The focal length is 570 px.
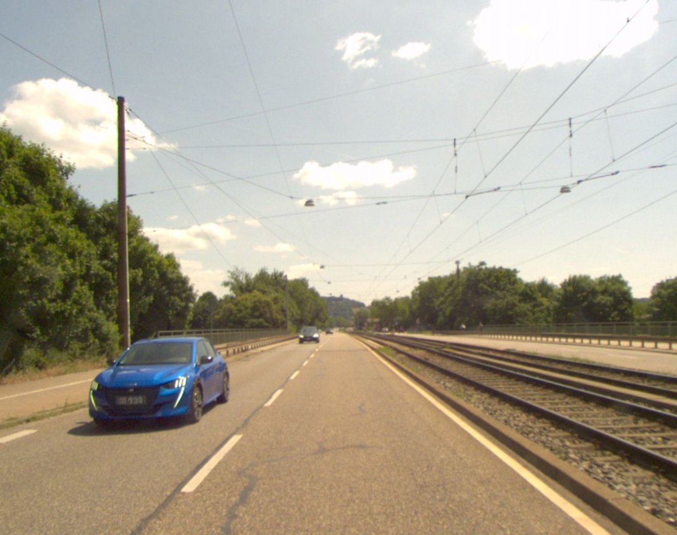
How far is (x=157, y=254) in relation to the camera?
38.9 meters

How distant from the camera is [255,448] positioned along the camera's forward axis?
765cm

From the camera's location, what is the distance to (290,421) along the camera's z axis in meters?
9.89

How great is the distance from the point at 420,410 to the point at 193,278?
31.8m

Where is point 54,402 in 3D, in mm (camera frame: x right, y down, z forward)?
(-6636, 3167, 13084)

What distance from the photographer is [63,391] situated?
49.9 ft

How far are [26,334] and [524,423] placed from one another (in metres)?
16.1

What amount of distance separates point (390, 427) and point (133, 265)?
25672mm

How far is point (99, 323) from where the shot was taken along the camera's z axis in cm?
2344

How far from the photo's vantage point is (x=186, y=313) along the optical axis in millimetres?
39809

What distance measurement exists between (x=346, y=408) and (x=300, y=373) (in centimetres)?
865

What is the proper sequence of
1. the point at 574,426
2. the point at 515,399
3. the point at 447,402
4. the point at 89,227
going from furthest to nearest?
the point at 89,227, the point at 515,399, the point at 447,402, the point at 574,426

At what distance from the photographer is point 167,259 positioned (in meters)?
32.6

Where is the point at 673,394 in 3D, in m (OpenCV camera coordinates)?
(7.11, 2.74, 12.00)

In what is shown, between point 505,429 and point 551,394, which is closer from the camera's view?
point 505,429

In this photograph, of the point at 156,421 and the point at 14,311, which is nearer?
the point at 156,421

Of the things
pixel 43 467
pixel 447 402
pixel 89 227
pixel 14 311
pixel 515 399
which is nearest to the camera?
pixel 43 467

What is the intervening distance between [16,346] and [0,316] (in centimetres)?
105

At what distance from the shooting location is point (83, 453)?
316 inches

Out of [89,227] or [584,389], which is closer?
[584,389]

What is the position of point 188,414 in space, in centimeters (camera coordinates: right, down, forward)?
(-243, 239, 902)

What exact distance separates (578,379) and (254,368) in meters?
13.1

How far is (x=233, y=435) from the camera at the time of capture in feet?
28.9
